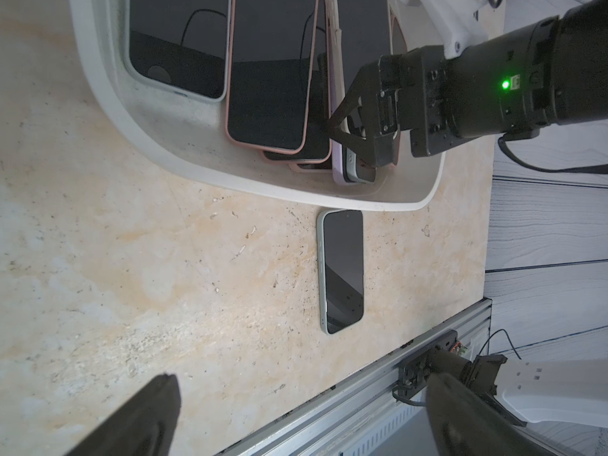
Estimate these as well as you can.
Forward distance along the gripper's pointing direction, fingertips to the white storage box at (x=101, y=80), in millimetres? Roughly 80mm
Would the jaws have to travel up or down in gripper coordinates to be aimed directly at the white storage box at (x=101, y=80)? Up
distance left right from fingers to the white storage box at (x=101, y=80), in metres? Left 0.091m
